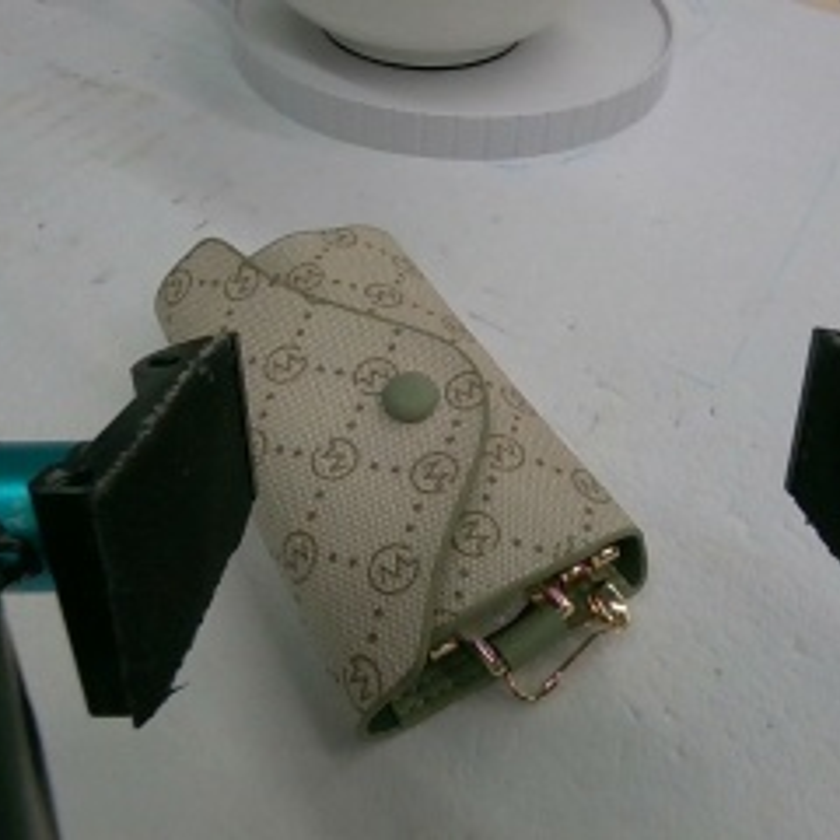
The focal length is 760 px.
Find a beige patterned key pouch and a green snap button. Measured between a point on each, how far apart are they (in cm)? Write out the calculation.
Beige patterned key pouch: pixel (453, 544), depth ≈ 12.4 cm
Green snap button: pixel (414, 393), depth ≈ 13.3 cm
Difference in the image plane ≈ 2.6 cm
Depth difference = 13.3 - 12.4 = 0.9 cm
Total distance = sqrt(difference in the image plane^2 + depth difference^2) = sqrt(2.6^2 + 0.9^2) = 2.8 cm
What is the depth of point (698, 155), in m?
0.259
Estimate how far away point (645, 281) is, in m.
0.213
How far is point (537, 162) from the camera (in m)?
0.249
